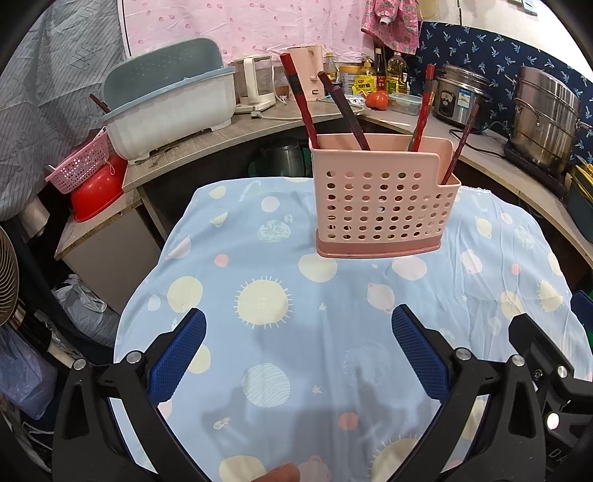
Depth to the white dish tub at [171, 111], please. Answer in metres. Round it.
Approx. 0.46m

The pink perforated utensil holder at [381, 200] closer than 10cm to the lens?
No

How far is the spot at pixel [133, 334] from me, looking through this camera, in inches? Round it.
Approx. 9in

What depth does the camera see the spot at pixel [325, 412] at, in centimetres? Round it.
Approx. 17cm

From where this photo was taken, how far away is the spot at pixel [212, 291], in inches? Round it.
Approx. 11in

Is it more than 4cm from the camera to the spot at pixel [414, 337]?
Yes

